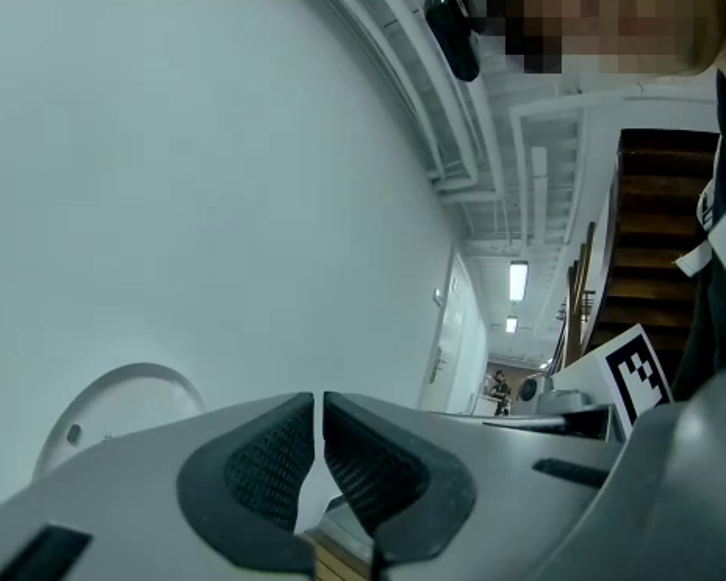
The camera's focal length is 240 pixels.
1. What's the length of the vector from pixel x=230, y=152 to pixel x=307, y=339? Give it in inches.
25.6 inches
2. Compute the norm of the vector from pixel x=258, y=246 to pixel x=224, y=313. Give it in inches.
8.6 inches
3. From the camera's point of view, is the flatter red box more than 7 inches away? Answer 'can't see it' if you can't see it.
can't see it
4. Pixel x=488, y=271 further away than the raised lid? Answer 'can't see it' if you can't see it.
yes
